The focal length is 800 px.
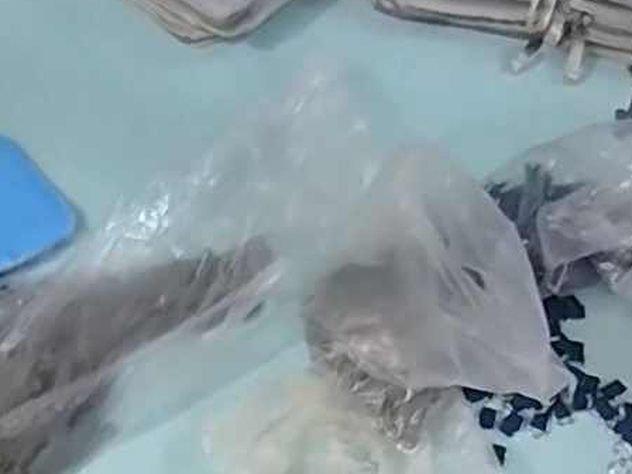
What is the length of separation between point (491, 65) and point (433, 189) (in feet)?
1.234

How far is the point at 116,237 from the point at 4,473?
22.3 centimetres

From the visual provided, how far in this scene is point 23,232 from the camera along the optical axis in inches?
31.52

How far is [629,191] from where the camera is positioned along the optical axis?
2.272 ft

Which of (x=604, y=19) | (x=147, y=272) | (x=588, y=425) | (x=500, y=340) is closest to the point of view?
(x=500, y=340)

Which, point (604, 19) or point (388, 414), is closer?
point (388, 414)

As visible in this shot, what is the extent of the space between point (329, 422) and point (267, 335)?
127 millimetres

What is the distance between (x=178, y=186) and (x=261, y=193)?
3.55 inches

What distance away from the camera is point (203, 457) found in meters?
0.650

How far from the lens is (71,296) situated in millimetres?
703

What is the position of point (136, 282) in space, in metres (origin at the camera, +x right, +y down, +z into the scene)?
(-0.164, 0.042, 0.728)

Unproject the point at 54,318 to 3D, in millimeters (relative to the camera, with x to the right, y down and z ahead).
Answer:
(-225, 70, 687)

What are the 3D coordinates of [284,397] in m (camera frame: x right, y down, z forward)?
(-0.027, 0.136, 0.672)

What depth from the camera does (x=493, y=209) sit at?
0.601m

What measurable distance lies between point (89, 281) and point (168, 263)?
72 mm

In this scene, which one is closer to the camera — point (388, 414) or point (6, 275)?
point (388, 414)

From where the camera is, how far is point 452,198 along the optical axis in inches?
23.58

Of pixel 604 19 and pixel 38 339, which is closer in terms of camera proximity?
pixel 38 339

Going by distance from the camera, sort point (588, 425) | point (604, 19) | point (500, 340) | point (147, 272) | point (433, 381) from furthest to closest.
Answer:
point (604, 19) → point (147, 272) → point (588, 425) → point (433, 381) → point (500, 340)

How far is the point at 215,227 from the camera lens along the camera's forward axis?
2.477 feet

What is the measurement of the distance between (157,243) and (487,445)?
0.347 meters

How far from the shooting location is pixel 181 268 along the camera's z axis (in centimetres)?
74.1

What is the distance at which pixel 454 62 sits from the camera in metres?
0.924
